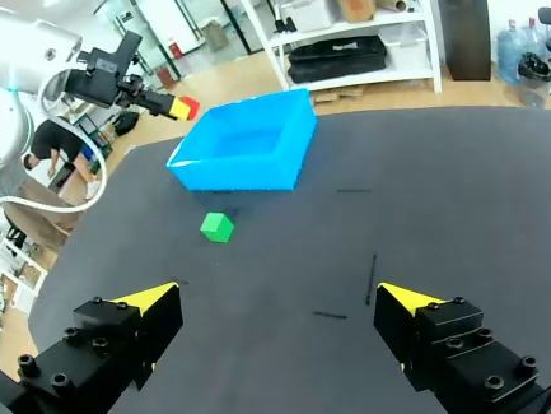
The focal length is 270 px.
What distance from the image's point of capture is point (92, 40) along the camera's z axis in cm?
301.3

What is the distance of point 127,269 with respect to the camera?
1.402 ft

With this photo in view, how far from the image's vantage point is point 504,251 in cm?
20.4

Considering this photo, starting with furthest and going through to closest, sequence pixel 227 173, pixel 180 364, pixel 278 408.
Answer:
1. pixel 227 173
2. pixel 180 364
3. pixel 278 408

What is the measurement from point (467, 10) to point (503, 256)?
5.750 ft

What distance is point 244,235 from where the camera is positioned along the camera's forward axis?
0.371 metres

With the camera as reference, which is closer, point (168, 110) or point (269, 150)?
point (168, 110)

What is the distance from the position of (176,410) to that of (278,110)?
1.604 feet

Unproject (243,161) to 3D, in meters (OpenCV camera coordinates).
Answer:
(-0.043, -0.062, 0.362)

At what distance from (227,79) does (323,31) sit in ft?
5.827

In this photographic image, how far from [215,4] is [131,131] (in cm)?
211.0

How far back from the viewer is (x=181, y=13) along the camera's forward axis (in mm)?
3002

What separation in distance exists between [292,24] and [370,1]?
0.565 meters

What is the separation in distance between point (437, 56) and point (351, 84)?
66.0 centimetres

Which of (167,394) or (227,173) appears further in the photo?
(227,173)

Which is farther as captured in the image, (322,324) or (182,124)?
(182,124)

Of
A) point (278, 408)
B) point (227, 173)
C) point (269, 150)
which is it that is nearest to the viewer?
point (278, 408)

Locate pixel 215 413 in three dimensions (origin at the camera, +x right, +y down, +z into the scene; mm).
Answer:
(-67, 224, 224)

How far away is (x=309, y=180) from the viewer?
0.386m

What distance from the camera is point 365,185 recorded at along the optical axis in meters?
0.339

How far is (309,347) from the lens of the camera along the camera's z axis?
242mm

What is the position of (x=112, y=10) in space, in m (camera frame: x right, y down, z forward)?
(-2.723, -3.138, 2.904)

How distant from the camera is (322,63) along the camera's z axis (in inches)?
65.64
